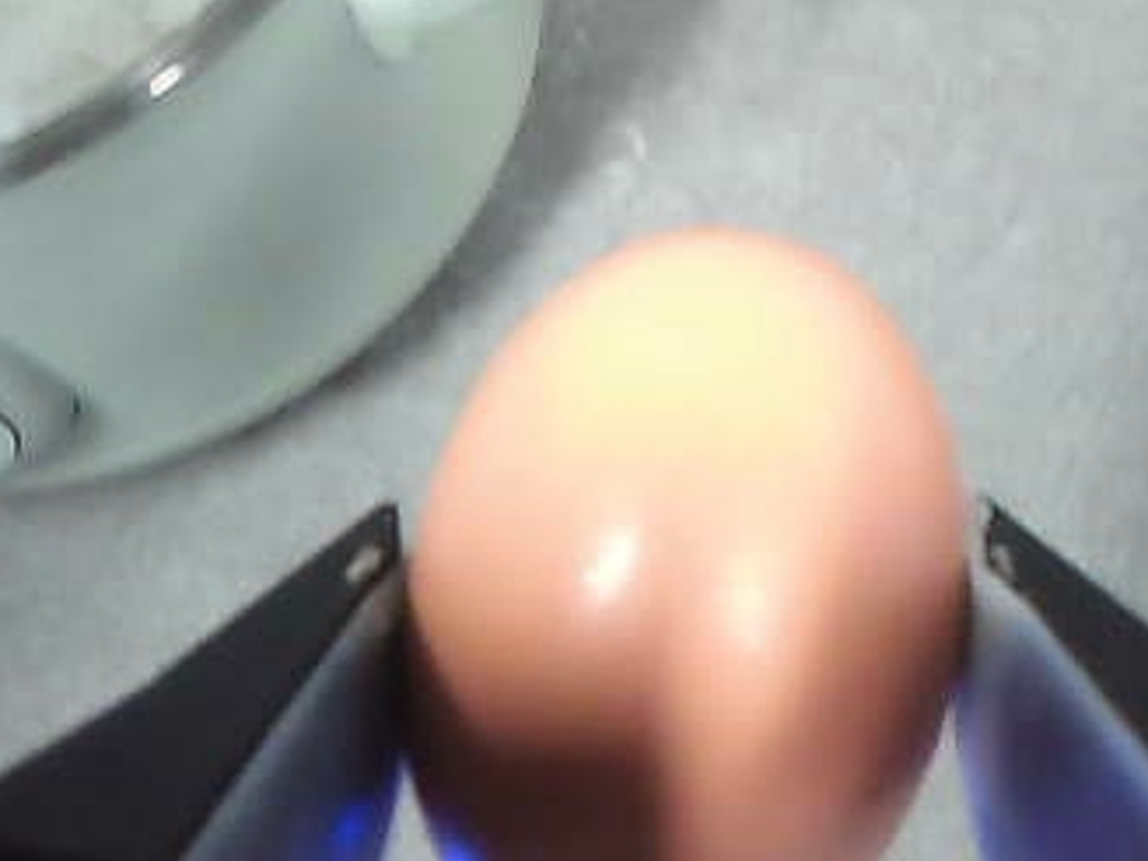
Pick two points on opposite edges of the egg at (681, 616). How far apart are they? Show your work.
Actual size ≈ 4.0 cm
Opposite edges: (411, 616), (964, 616)
Size in the image = 964 − 411 = 553 px
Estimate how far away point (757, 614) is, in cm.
9.9
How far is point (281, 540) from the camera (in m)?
0.383
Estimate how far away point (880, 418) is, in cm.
11.2
